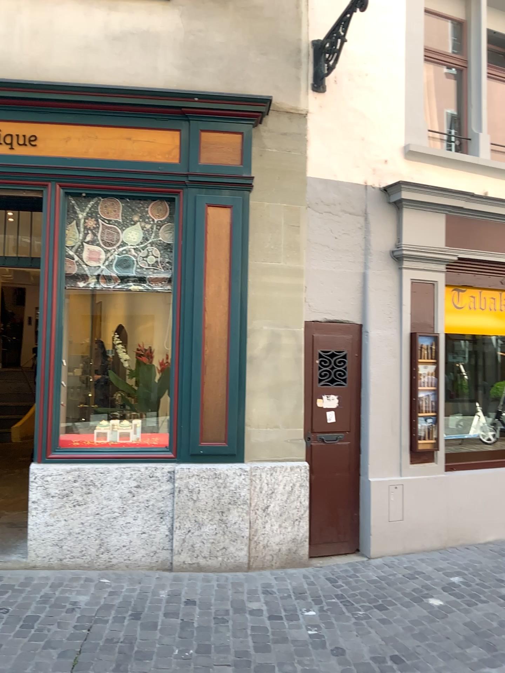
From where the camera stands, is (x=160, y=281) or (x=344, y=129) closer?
(x=160, y=281)

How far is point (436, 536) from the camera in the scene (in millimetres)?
4801

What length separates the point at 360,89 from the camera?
482cm

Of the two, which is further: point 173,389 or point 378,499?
point 378,499

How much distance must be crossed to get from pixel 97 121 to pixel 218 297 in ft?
5.28

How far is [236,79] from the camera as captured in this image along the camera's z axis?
14.6 feet

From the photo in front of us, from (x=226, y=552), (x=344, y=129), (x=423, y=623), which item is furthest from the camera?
(x=344, y=129)

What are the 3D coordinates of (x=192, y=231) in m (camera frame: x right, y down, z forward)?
(-0.47, -0.79, 4.31)

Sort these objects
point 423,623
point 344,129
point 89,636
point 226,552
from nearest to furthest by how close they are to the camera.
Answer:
point 89,636 → point 423,623 → point 226,552 → point 344,129

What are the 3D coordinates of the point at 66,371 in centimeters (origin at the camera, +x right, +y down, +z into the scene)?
(-152, 29, 453)

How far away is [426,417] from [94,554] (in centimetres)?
290

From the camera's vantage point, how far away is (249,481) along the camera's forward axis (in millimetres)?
4262

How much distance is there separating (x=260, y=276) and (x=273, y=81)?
159 centimetres

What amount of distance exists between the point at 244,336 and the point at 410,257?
163cm

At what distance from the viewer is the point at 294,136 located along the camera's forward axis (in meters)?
4.59

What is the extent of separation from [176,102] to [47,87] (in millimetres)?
932

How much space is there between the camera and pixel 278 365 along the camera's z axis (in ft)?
14.5

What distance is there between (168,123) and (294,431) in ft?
8.44

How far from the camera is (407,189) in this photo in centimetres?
481

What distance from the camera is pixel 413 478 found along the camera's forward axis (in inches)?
188

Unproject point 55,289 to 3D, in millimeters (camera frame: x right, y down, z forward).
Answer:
(-1501, -343, 4250)

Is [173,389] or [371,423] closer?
[173,389]

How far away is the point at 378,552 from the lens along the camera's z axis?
457 cm
